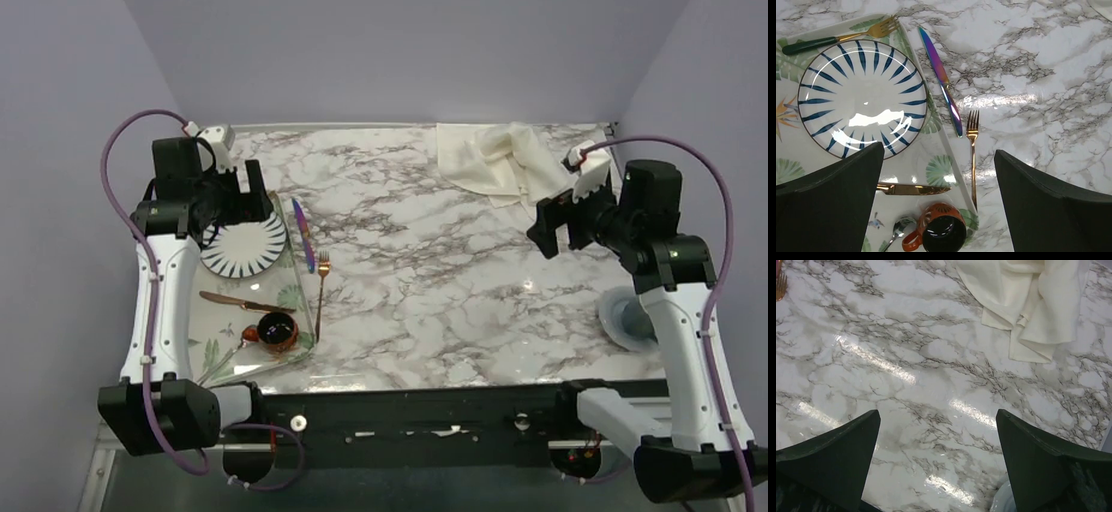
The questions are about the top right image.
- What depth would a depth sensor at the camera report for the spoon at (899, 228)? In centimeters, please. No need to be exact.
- 37 centimetres
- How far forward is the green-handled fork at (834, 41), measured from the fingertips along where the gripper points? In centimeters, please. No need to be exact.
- 25 centimetres
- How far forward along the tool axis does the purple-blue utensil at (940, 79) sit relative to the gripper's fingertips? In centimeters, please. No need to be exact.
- 23 centimetres
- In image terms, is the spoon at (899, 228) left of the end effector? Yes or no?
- yes
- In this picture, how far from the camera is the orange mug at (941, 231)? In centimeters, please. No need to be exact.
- 35 centimetres
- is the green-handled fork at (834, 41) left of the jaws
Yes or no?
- yes
